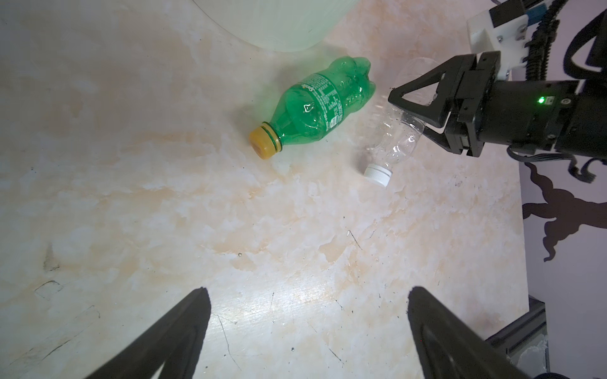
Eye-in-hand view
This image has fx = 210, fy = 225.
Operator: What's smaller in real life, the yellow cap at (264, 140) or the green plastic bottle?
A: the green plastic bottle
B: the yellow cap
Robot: B
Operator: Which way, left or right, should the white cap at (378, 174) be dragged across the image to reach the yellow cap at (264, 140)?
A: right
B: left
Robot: B
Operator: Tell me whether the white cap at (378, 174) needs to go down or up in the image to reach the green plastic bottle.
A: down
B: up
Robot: B
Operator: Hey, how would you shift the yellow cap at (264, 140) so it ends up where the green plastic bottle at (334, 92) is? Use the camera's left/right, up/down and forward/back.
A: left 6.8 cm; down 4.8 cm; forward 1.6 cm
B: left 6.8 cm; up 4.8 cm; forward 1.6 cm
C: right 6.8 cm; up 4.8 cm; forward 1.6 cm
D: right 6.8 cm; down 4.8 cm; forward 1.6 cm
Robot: C
